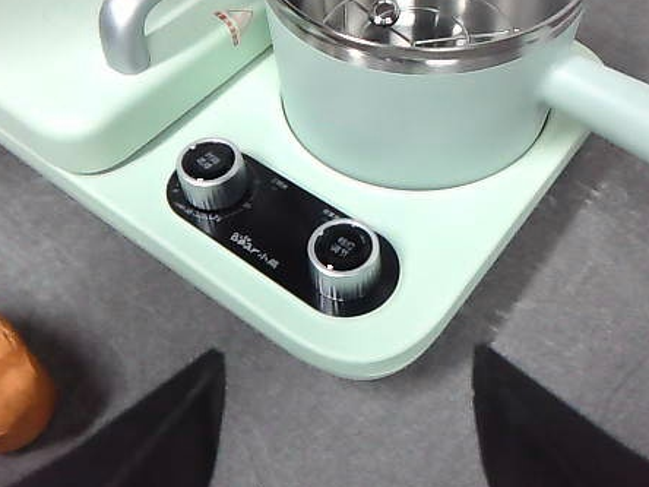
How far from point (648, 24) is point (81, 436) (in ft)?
1.546

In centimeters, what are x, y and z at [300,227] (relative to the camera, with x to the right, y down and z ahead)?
(-1.2, -0.8, 32.6)

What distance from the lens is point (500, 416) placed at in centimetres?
10.2

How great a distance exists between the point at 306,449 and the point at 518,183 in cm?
17.0

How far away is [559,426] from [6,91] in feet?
1.138

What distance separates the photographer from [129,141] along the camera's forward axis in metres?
0.350

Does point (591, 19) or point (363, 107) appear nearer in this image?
point (363, 107)

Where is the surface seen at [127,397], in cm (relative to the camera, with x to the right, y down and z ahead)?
(-10.0, 7.8, 34.4)

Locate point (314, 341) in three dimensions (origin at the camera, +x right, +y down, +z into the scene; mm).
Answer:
(-4, 43, 294)

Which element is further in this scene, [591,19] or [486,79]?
[591,19]

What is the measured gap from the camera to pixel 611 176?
40.5cm

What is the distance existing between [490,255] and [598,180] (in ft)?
0.439

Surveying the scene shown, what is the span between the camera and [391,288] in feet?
1.001

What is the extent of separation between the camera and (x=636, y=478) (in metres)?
0.077

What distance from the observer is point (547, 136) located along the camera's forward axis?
35.3 centimetres

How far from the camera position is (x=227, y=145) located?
13.24 inches

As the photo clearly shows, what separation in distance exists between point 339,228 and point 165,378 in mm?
126

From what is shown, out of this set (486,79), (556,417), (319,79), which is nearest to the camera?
(556,417)

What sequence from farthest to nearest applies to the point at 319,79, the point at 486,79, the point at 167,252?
the point at 167,252
the point at 319,79
the point at 486,79

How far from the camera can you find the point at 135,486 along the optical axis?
0.279 ft

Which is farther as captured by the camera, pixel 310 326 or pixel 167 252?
pixel 167 252

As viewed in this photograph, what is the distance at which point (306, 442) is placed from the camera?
32.5 cm
